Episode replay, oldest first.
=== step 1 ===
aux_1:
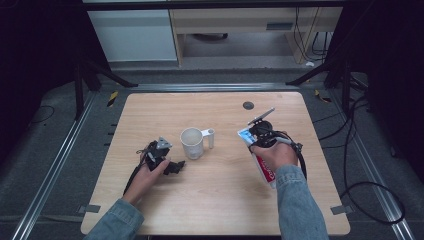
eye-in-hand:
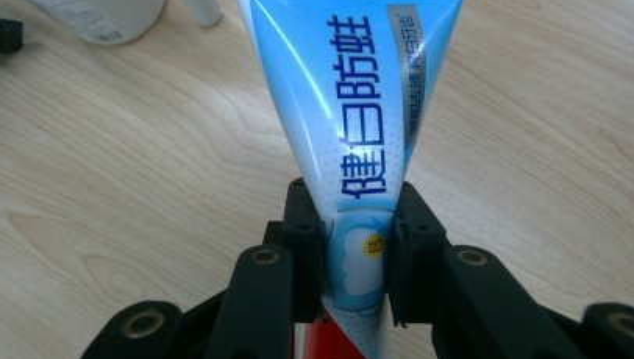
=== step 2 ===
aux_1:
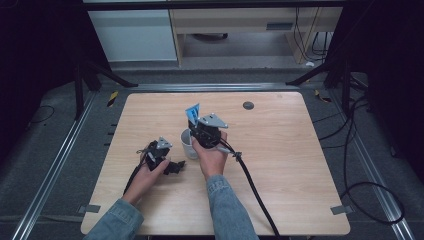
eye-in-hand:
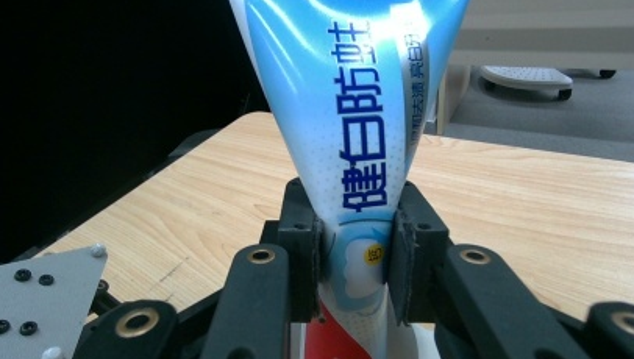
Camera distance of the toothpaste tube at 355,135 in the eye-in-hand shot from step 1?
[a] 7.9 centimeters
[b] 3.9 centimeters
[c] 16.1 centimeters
[a]
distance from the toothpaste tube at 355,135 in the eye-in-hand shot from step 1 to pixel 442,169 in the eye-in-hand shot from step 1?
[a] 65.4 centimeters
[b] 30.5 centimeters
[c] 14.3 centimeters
[c]
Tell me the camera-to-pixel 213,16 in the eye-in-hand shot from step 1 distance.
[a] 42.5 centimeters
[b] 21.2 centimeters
[b]
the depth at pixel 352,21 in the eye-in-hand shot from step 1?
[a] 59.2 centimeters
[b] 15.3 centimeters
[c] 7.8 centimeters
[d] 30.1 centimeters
[c]
